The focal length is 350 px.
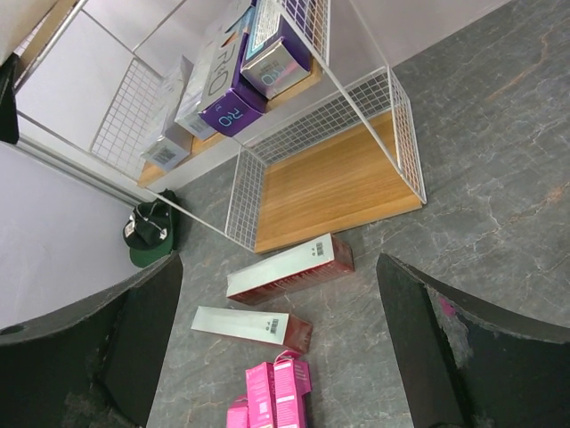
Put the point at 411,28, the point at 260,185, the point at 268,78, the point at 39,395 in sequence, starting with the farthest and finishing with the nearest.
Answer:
1. the point at 260,185
2. the point at 411,28
3. the point at 268,78
4. the point at 39,395

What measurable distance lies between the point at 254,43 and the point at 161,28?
14.65 inches

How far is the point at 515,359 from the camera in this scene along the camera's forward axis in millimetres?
62

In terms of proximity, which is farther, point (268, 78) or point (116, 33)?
point (116, 33)

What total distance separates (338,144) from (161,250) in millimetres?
478

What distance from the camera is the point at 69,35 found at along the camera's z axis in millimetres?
596

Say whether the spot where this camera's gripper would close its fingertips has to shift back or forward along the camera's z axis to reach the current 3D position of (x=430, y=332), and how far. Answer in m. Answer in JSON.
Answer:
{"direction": "back", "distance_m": 0.051}

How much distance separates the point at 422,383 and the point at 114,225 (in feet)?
3.19

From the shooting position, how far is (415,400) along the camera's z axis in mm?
109

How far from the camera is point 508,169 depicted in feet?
1.34

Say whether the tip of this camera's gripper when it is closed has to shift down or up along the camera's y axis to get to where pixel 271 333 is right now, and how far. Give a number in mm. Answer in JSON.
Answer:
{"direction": "down", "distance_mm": 132}

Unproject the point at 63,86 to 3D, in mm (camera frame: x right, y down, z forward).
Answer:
(-438, -255, 687)

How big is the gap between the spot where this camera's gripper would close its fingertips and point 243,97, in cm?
19.0

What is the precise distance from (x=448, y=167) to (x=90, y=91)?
2.218ft

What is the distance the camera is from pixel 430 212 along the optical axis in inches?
17.54

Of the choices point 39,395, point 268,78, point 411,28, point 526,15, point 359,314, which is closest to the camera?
point 39,395

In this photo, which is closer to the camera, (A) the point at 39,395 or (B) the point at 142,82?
(A) the point at 39,395

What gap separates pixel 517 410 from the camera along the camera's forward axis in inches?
2.55

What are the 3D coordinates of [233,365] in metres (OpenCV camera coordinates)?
(-0.078, 0.236, 0.544)

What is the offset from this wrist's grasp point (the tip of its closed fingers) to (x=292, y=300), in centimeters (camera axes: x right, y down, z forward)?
(1.6, 10.9, 37.7)

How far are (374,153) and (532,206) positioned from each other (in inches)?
8.79

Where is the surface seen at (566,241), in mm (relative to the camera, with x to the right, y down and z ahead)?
(280, 26, 340)

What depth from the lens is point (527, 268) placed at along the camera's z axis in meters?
0.35

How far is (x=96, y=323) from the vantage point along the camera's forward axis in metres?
0.08

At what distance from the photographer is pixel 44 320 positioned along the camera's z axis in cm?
8.1

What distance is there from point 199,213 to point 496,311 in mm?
775

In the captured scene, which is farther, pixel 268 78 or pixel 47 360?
pixel 268 78
